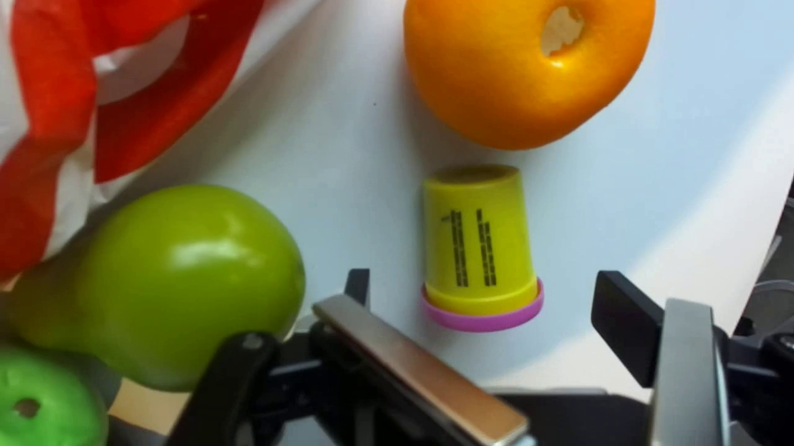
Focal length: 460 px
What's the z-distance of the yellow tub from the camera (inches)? 6.7
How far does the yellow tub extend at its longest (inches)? 2.4
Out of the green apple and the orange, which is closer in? orange
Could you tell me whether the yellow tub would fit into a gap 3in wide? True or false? True
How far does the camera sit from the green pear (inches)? 5.2
